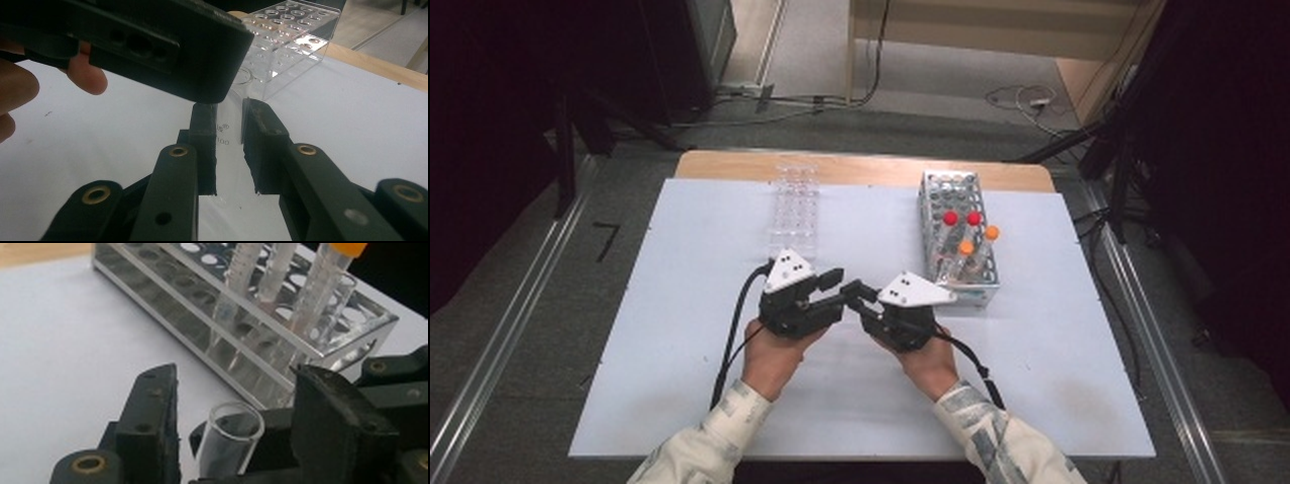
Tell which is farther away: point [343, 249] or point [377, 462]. point [343, 249]
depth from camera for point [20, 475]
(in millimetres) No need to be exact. 212 mm
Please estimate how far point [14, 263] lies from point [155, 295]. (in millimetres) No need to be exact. 166 mm
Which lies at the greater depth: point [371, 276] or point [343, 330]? point [371, 276]
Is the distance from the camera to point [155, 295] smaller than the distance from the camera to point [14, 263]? yep
